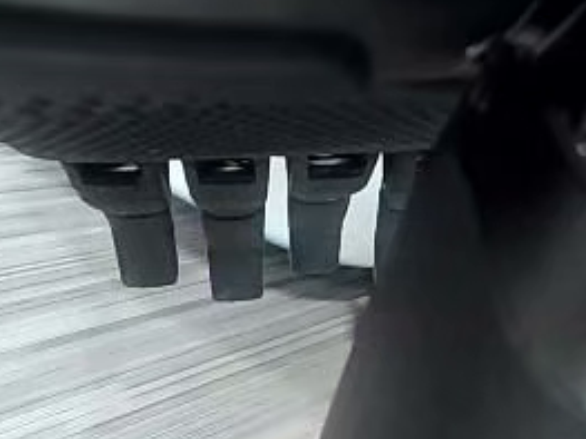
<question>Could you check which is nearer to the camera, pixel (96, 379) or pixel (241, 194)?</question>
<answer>pixel (241, 194)</answer>
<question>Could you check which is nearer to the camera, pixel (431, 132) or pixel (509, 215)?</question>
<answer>pixel (509, 215)</answer>
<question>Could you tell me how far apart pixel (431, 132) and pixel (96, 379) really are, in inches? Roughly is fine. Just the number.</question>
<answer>28</answer>
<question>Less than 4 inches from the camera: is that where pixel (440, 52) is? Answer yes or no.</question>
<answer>yes</answer>
